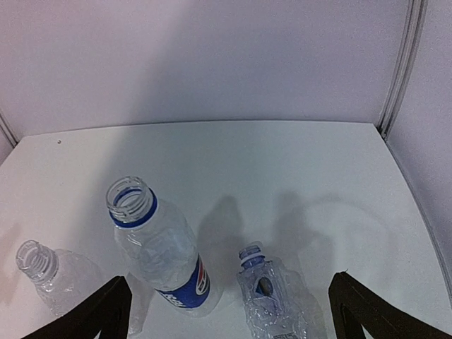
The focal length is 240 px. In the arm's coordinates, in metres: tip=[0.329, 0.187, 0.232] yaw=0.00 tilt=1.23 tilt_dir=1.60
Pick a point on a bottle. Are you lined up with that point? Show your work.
Bottle: at (154, 238)
Spot straight below the gripper: (244, 337)
Error right in the picture ≈ -0.048 m
Error up in the picture ≈ 0.042 m
Picture right, in the arm's axes = (cos(yaw), sin(yaw)) = (cos(0.00), sin(0.00)) = (1.000, 0.000)
Picture up, in the arm's axes = (-sin(yaw), cos(yaw)) = (0.000, 1.000)
Move = error right * picture right + error up * picture up = -0.048 * (1.000, 0.000) + 0.042 * (0.000, 1.000) = (-0.048, 0.042) m
Goal = tip + move = (0.329, 0.187) + (-0.048, 0.042) = (0.281, 0.229) m
Length of the move = sqrt((-0.048)^2 + 0.042^2) = 0.064 m
Lined up (within 0.02 m)? 0.064 >= 0.02, so no
